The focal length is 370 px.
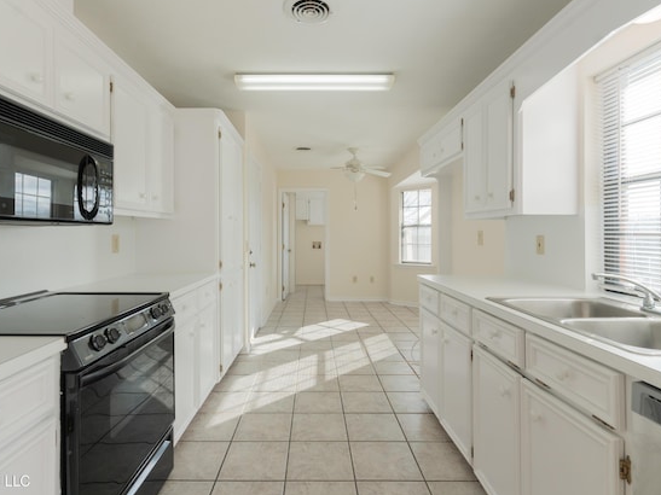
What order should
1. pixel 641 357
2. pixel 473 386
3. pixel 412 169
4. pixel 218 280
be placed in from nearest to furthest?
pixel 641 357
pixel 473 386
pixel 218 280
pixel 412 169

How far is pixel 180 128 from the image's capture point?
2766 mm

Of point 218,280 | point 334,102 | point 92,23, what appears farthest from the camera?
point 334,102

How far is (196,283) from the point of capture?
7.53 ft

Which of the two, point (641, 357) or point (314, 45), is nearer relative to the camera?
point (641, 357)

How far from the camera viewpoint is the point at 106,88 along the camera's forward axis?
186 cm

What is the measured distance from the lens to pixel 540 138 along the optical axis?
6.52 feet

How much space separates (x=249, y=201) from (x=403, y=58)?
2190 millimetres

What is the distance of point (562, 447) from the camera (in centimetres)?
118

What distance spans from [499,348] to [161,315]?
1.50 metres

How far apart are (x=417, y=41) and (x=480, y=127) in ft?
2.40

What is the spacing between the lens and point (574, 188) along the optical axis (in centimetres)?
202

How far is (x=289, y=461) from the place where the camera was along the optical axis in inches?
78.8

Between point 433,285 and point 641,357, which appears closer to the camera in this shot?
point 641,357

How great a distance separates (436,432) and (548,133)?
1845mm

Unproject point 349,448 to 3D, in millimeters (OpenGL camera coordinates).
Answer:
(106, -1165, -2148)

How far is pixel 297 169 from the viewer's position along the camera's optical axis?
6.83 metres

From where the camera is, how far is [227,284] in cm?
313

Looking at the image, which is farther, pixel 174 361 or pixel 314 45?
pixel 314 45

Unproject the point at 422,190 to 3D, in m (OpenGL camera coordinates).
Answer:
(1.53, 0.97, -6.32)

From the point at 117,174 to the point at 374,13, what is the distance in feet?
5.64

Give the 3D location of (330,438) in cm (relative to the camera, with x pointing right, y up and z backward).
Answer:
(-1, -116, -224)

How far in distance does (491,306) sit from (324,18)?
71.9 inches
